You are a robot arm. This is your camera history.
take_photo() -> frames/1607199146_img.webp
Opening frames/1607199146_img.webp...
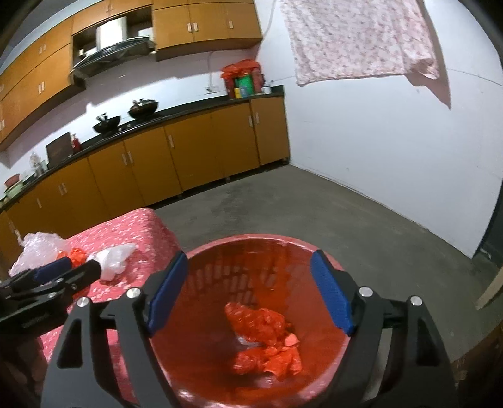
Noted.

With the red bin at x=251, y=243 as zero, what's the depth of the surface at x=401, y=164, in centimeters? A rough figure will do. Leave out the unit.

56

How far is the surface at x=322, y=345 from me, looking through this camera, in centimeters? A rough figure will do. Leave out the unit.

22

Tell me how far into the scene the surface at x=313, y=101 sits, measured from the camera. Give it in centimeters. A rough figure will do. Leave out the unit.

137

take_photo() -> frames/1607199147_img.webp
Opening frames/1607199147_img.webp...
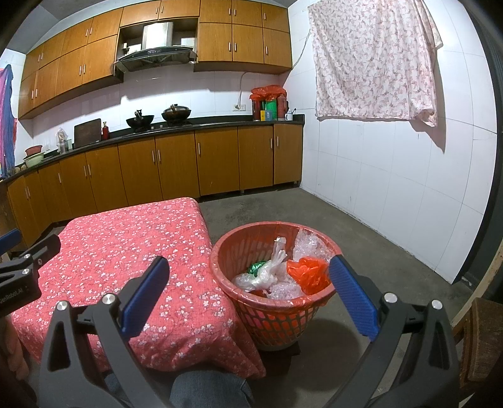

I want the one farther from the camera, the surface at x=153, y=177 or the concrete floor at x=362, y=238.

surface at x=153, y=177

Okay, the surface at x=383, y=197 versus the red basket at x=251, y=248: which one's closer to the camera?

red basket at x=251, y=248

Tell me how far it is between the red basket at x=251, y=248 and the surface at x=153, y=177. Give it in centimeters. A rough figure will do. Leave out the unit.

151

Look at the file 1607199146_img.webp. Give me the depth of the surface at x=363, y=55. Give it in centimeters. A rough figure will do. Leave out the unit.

77

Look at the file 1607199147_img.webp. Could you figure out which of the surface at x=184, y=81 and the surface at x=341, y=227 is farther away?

surface at x=184, y=81

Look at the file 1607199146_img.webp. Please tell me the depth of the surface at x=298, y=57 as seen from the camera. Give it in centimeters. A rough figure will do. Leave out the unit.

125

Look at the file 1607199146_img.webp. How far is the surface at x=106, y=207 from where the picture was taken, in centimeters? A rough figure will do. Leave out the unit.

140

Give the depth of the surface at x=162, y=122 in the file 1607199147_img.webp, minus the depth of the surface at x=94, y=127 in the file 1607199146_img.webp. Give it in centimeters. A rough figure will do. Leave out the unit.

61

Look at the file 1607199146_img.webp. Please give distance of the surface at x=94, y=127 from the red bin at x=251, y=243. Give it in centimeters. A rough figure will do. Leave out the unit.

189

